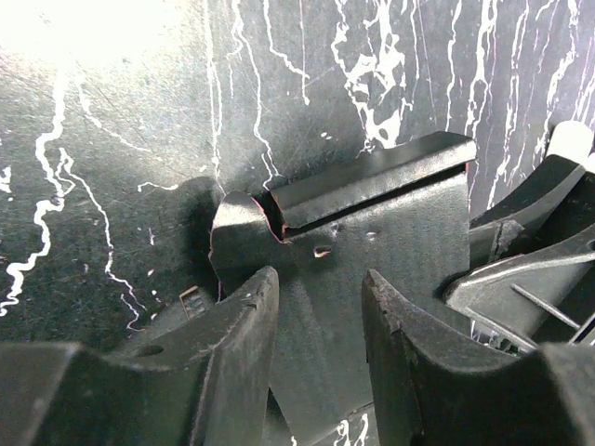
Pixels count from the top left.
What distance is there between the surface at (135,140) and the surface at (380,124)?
12.1 cm

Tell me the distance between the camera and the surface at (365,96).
18.9 cm

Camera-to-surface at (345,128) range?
18.5 cm

